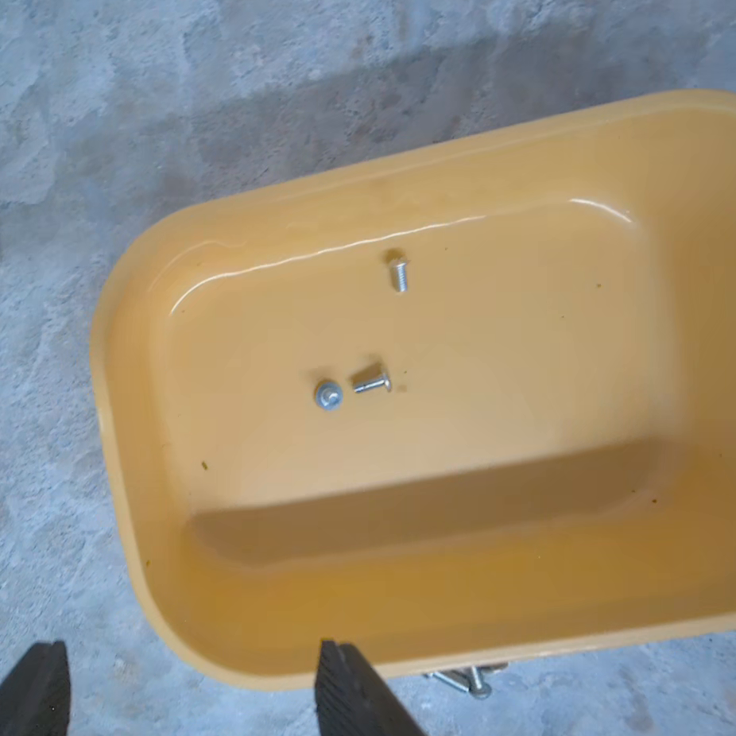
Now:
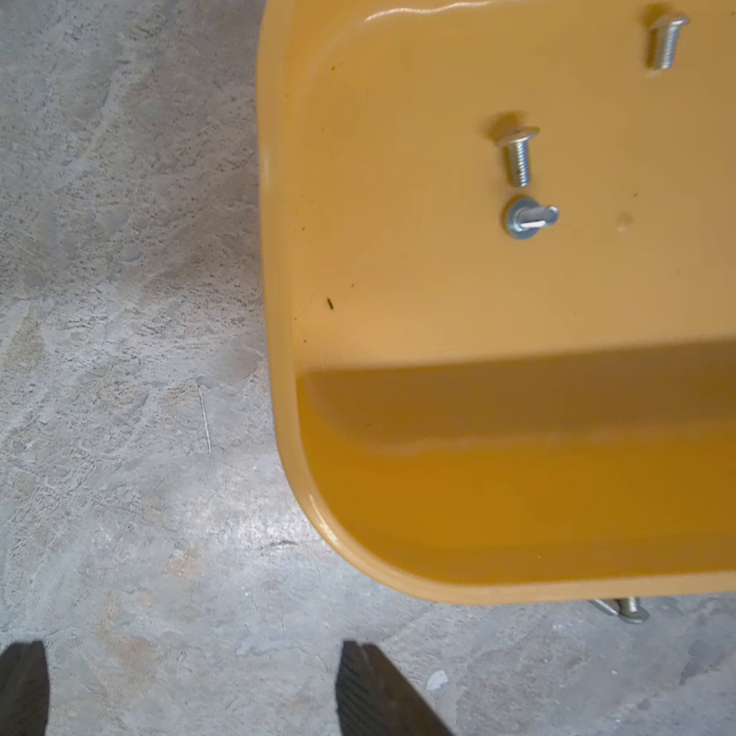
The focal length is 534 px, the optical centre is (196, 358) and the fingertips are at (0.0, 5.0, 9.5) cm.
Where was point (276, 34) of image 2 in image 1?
[101, 323]
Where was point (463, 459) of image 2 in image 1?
[315, 573]
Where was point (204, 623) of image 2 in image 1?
[145, 719]
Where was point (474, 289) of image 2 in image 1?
[304, 447]
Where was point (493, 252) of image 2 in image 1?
[313, 420]
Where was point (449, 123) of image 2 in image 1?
[265, 339]
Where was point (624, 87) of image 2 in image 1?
[382, 302]
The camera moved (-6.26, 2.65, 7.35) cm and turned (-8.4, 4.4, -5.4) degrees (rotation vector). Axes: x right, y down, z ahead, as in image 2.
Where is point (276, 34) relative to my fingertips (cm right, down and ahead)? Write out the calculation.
Match in image 1: (101, 323)
Lens distortion: small, but non-square pixels can throw off triangulation
Depth: about 10.7 cm
Right of the camera: about 1.6 cm
Down from the camera: about -6.1 cm
Offset = (right, down, depth) - fingertips = (1.6, -6.1, 10.7) - (0.0, 5.0, 9.5) = (1.6, -11.1, 1.2) cm
Between the fingers? no
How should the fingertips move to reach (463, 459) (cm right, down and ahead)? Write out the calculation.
Match in image 1: (315, 573)
Lens distortion: small
Corrected for the turn = (315, 573) rotated by (8.4, -4.4, 5.4) degrees = (252, 492)
Shift in x = 252 - 463 = -211 px
Pixels from centre = 252 - 196 = 56 px
Depth = (focal length * move right - pixels from centre * move ahead) / shift = (534 * (-6.26) - 56 * 7.35) / (-211) = (-3342.84 - 411.6) / (-211) = -3754.44 / (-211) = 17.8 cm
Right of the camera: about 8.9 cm
Down from the camera: about 3.1 cm
Offset = (right, down, depth) - fingertips = (8.9, 3.1, 17.8) - (0.0, 5.0, 9.5) = (8.9, -1.9, 8.3) cm
Between the fingers? no
